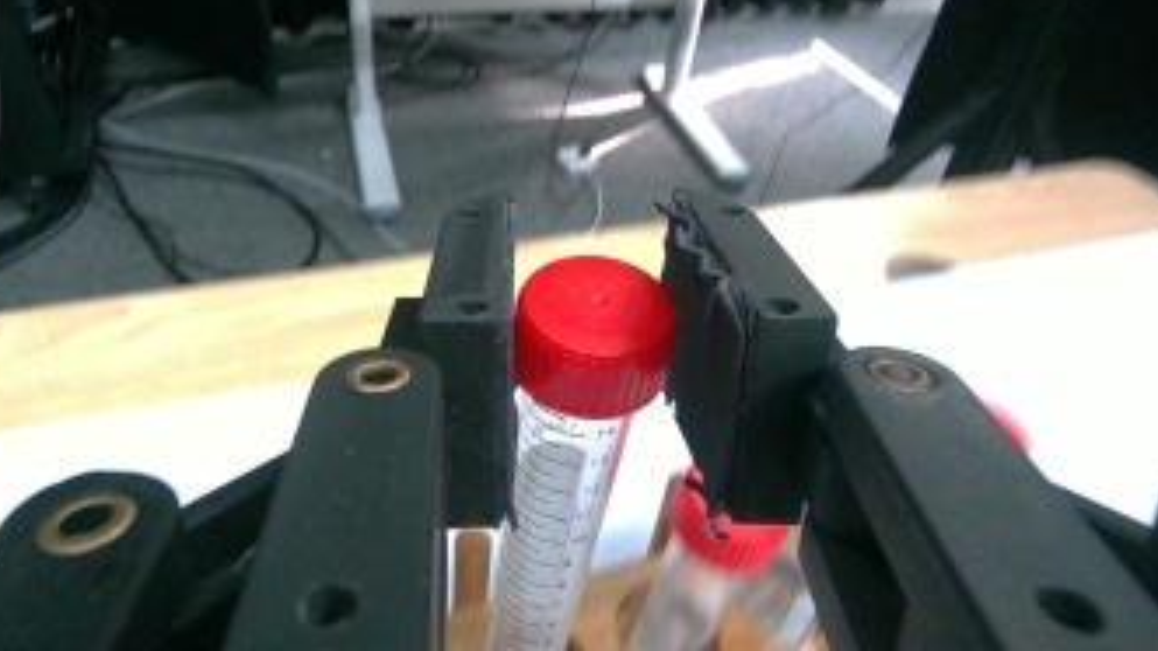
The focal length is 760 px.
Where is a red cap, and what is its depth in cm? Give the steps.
Pixel: (596, 313)
Opposite edges: (594, 257), (594, 418)
Apparent span = 418 - 257 = 161 px
True span ~ 2.2 cm
Depth = focal length * true span / apparent span = 760 * 2.2 / 161 = 10.4 cm
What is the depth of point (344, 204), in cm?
142.9
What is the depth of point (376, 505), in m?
0.054
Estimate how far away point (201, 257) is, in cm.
130.4
